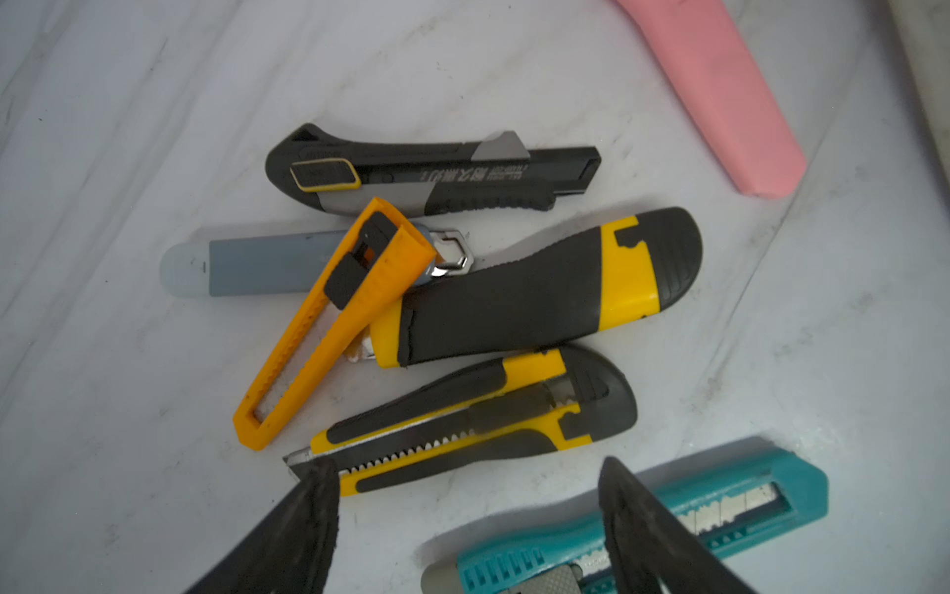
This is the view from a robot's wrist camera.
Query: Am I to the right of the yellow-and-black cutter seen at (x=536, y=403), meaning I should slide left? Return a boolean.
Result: False
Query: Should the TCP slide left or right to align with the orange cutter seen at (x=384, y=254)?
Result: left
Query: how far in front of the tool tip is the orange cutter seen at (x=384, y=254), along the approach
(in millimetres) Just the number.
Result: 67
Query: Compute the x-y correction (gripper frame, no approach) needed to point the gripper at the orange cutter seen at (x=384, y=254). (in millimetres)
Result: left by 36, then up by 38
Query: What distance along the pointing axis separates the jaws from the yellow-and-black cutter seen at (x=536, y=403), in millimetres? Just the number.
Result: 39
